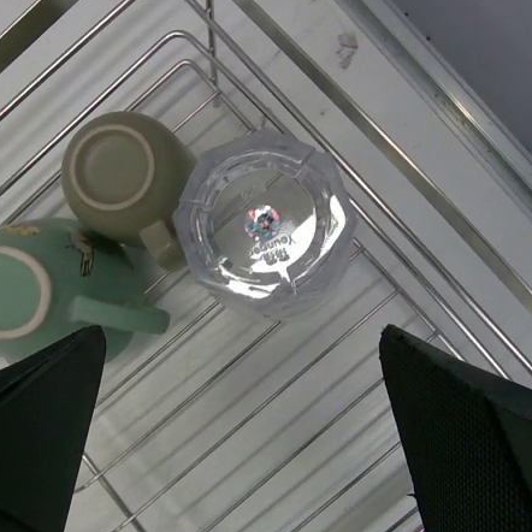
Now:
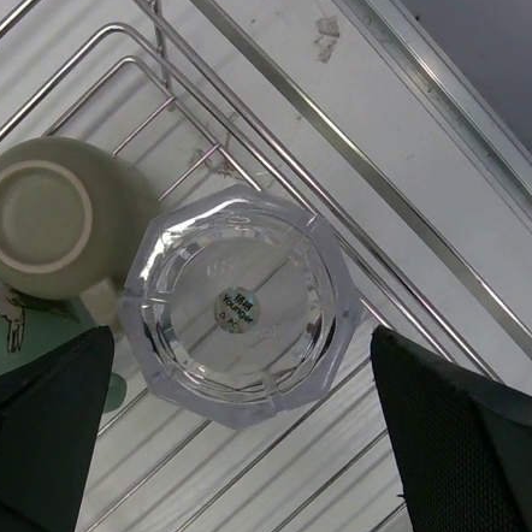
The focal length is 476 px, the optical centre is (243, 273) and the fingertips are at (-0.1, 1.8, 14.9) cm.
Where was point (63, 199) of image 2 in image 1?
[132, 154]
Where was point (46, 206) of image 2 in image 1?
[119, 159]
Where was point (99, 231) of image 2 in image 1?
[157, 181]
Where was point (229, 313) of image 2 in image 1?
[256, 225]
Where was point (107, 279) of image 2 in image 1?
[161, 221]
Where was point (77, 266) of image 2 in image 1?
[139, 206]
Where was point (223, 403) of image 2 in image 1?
[248, 297]
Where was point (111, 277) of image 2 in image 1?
[164, 220]
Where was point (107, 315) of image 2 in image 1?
[161, 249]
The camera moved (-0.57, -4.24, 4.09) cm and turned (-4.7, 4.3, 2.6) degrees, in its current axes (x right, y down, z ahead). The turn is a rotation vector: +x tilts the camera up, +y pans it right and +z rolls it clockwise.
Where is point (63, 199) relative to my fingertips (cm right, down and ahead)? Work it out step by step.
Same point in image 1: (132, 154)
Lens distortion: small
With the camera's turn undone = (132, 154) rotated by (4.7, -4.3, -2.6) degrees = (84, 115)
Shift in y = 115 − 199 = -84 px
Pixels from centre = 115 − 273 = -158 px
Depth = (focal length × move down − pixels from centre × move ahead) ÷ shift = (476 × (-4.24) − (-158) × 4.09) ÷ (-84) = (-2018.24 − (-646.22)) ÷ (-84) = -1372.02 ÷ (-84) = 16.3 cm
Right of the camera = (x − centre x) × depth ÷ focal length = (63 − 243) × 16.3 ÷ 476 = -6.2 cm
Down from the camera = (y − centre y) × depth ÷ focal length = (199 − 273) × 16.3 ÷ 476 = -2.5 cm
Offset = (right, down, depth) − fingertips = (-6.2, -2.5, 16.3) − (-0.1, 1.8, 14.9) = (-6.1, -4.3, 1.4) cm
Would closing now pinch that exact spot? no
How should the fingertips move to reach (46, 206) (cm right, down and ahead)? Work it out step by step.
Same point in image 1: (119, 159)
Lens distortion: small
With the camera's turn undone = (119, 159) rotated by (4.7, -4.3, -2.6) degrees = (70, 120)
Shift in y = 120 − 206 = -86 px
Pixels from centre = 120 − 273 = -153 px
Depth = (focal length × move down − pixels from centre × move ahead) ÷ shift = (476 × (-4.24) − (-153) × 4.09) ÷ (-86) = (-2018.24 − (-625.77)) ÷ (-86) = -1392.47 ÷ (-86) = 16.2 cm
Right of the camera = (x − centre x) × depth ÷ focal length = (46 − 243) × 16.2 ÷ 476 = -6.7 cm
Down from the camera = (y − centre y) × depth ÷ focal length = (206 − 273) × 16.2 ÷ 476 = -2.3 cm
Offset = (right, down, depth) − fingertips = (-6.7, -2.3, 16.2) − (-0.1, 1.8, 14.9) = (-6.6, -4.1, 1.3) cm
Would closing now pinch that exact spot? no
